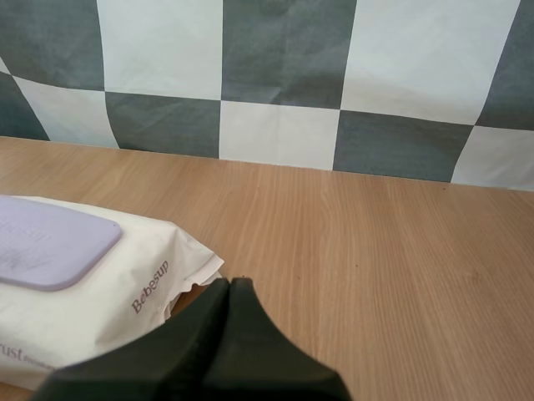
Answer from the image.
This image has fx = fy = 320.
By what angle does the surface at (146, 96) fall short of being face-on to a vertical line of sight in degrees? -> 76 degrees
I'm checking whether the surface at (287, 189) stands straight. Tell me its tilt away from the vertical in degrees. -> 90 degrees
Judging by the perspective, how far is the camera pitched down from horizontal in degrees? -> 35 degrees
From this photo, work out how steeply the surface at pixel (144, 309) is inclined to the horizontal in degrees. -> 68 degrees
